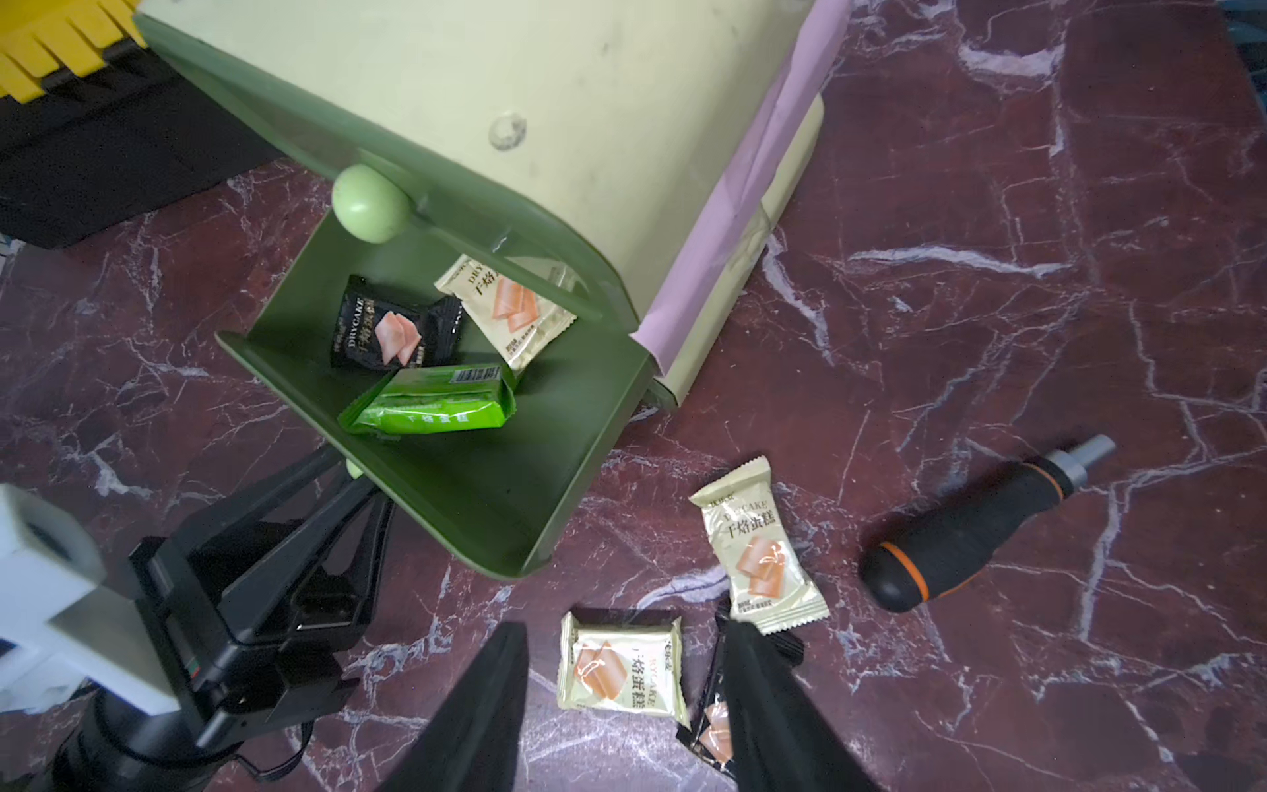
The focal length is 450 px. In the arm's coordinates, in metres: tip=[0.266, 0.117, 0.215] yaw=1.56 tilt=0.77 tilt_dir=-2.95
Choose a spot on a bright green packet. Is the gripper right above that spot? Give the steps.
Bright green packet: at (446, 397)
Spot straight below the gripper: (684, 570)
Offset right in the picture ≈ -0.101 m
Offset up in the picture ≈ 0.076 m
Picture right, in the arm's axes = (cos(yaw), sin(yaw)) = (cos(1.56), sin(1.56)) = (0.011, 1.000)
Picture up, in the arm's axes = (-sin(yaw), cos(yaw)) = (-1.000, 0.011)
Move = offset right × picture right + offset up × picture up = -0.101 × (0.011, 1.000) + 0.076 × (-1.000, 0.011) = (-0.077, -0.100) m
Goal = tip + move = (0.266, 0.117) + (-0.077, -0.100) = (0.189, 0.017) m
Distance to move = √((-0.077)² + (-0.100)²) = 0.126 m
Lined up (within 0.02 m)? 0.126 ≥ 0.02, so no
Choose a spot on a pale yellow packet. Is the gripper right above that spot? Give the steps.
Pale yellow packet: at (776, 598)
Spot straight below the gripper: (684, 570)
Offset right in the picture ≈ 0.054 m
Offset up in the picture ≈ -0.012 m
Picture right, in the arm's axes = (cos(yaw), sin(yaw)) = (cos(1.56), sin(1.56)) = (0.011, 1.000)
Picture up, in the arm's axes = (-sin(yaw), cos(yaw)) = (-1.000, 0.011)
Move = offset right × picture right + offset up × picture up = 0.054 × (0.011, 1.000) + (-0.012) × (-1.000, 0.011) = (0.013, 0.054) m
Goal = tip + move = (0.266, 0.117) + (0.013, 0.054) = (0.279, 0.171) m
Distance to move = √(0.013² + 0.054²) = 0.056 m
Lined up (within 0.02 m)? 0.056 ≥ 0.02, so no
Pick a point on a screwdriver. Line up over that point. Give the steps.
Screwdriver: at (930, 559)
Spot straight below the gripper: (684, 570)
Offset right in the picture ≈ 0.132 m
Offset up in the picture ≈ 0.010 m
Picture right, in the arm's axes = (cos(yaw), sin(yaw)) = (cos(1.56), sin(1.56)) = (0.011, 1.000)
Picture up, in the arm's axes = (-sin(yaw), cos(yaw)) = (-1.000, 0.011)
Move = offset right × picture right + offset up × picture up = 0.132 × (0.011, 1.000) + 0.010 × (-1.000, 0.011) = (-0.009, 0.132) m
Goal = tip + move = (0.266, 0.117) + (-0.009, 0.132) = (0.257, 0.249) m
Distance to move = √((-0.009)² + 0.132²) = 0.132 m
Lined up before moving (within 0.02 m)? 0.132 ≥ 0.02, so no
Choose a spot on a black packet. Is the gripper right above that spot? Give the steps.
Black packet: at (363, 309)
Spot straight below the gripper: (684, 570)
Offset right in the picture ≈ -0.181 m
Offset up in the picture ≈ 0.138 m
Picture right, in the arm's axes = (cos(yaw), sin(yaw)) = (cos(1.56), sin(1.56)) = (0.011, 1.000)
Picture up, in the arm's axes = (-sin(yaw), cos(yaw)) = (-1.000, 0.011)
Move = offset right × picture right + offset up × picture up = -0.181 × (0.011, 1.000) + 0.138 × (-1.000, 0.011) = (-0.140, -0.179) m
Goal = tip + move = (0.266, 0.117) + (-0.140, -0.179) = (0.126, -0.062) m
Distance to move = √((-0.140)² + (-0.179)²) = 0.227 m
Lined up (within 0.02 m)? 0.227 ≥ 0.02, so no
